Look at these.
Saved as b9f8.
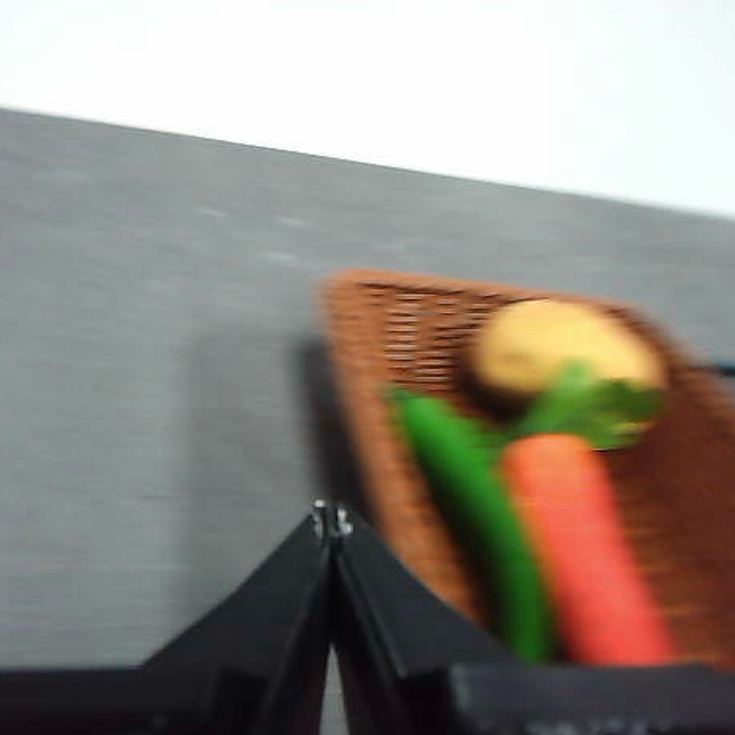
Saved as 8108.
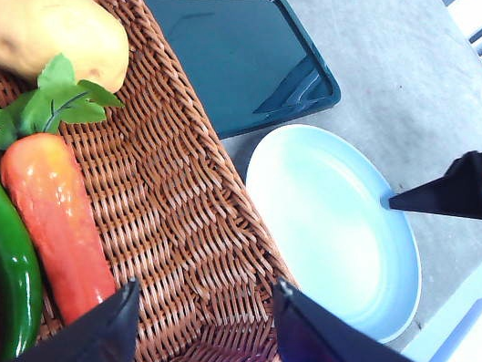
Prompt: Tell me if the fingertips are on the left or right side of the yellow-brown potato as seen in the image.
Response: Right

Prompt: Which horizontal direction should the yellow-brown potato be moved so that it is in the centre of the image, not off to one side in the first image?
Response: Left

